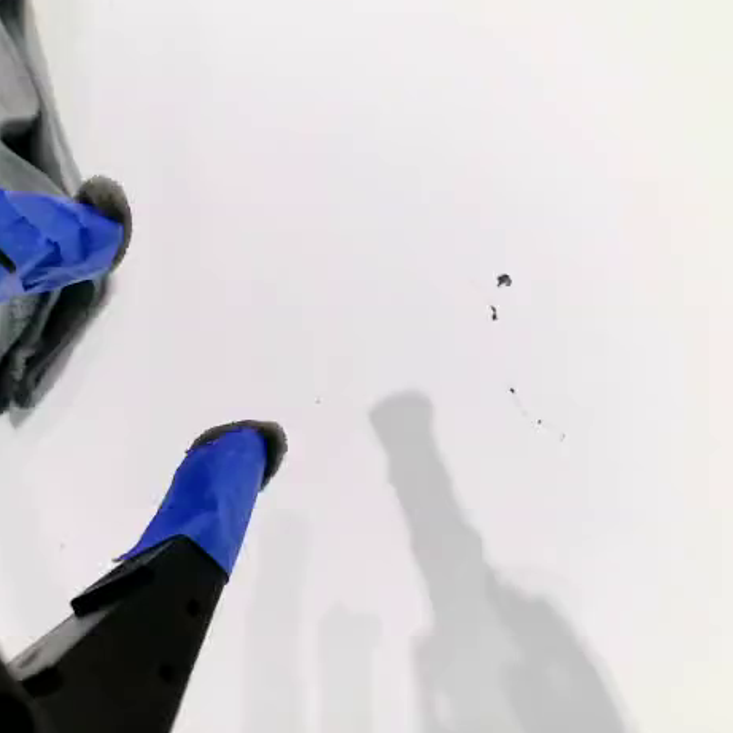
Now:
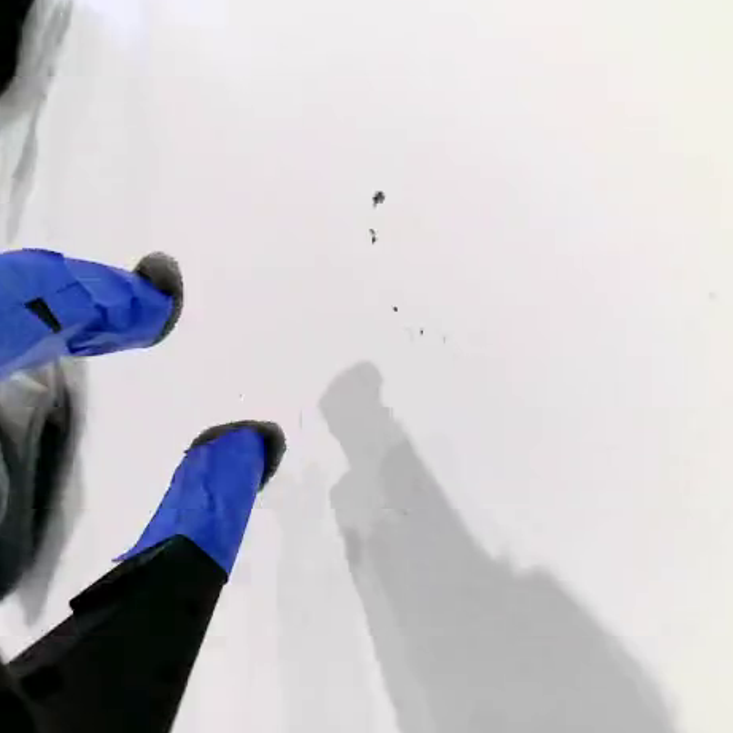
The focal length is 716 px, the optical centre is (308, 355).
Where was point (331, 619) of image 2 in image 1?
[460, 670]
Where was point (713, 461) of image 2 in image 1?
out of view
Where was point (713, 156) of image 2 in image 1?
out of view
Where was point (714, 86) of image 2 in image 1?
out of view
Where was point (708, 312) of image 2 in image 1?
out of view
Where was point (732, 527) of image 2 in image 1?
out of view
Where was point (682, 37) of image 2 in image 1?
out of view
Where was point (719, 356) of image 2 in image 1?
out of view
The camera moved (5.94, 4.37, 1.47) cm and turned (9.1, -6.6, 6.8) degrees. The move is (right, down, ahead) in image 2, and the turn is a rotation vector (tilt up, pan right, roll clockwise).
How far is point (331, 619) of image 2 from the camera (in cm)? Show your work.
Match in image 1: (460, 670)
Lens distortion: small
Corrected for the turn = (460, 670) rotated by (-9.1, 6.6, -6.8) degrees = (616, 803)
Parallax in x = 616 - 331 = 285 px
Pixels from centre = 616 - 308 = 308 px
Depth = (focal length * move right - pixels from centre * move ahead) / parallax = (716 * 5.94 - 308 * 1.47) / 285 = (4253.04 - 452.76) / 285 = 3800.28 / 285 = 13.3 cm
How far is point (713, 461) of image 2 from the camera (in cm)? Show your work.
Match in image 1: out of view, so can't triangulate
Depth by eye ~ 9.0 cm
